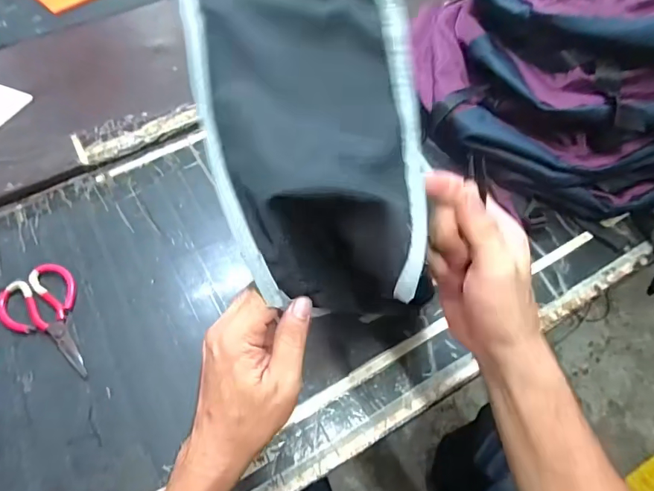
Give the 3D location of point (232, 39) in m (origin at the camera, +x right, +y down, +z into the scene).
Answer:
(-0.072, -0.154, 0.324)

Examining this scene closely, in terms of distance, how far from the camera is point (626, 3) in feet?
2.036

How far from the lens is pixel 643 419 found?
1259mm

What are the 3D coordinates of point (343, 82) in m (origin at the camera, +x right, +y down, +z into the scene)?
(0.010, -0.121, 0.324)

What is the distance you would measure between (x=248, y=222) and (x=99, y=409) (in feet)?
1.186

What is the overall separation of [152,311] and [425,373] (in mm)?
374

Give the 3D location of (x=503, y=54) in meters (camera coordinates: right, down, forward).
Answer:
(0.258, -0.280, 0.658)

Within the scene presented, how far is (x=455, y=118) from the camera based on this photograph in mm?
654

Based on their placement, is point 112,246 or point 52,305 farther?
point 112,246

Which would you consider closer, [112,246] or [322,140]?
[322,140]

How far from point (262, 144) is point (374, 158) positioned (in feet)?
0.268

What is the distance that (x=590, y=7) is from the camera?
60.1 centimetres

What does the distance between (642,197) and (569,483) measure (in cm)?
46.5

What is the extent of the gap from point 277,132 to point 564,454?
0.309m

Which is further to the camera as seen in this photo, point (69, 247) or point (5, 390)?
point (69, 247)

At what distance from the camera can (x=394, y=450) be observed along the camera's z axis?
3.822 feet

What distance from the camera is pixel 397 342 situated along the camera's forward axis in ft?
1.816

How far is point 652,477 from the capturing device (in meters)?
1.123

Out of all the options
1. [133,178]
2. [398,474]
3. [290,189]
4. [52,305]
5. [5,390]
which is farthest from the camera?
[398,474]

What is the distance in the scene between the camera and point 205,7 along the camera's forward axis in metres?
0.328

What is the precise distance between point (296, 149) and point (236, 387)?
0.563 ft

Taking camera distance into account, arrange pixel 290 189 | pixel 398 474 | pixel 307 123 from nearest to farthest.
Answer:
pixel 290 189
pixel 307 123
pixel 398 474

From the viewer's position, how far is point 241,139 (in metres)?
0.307
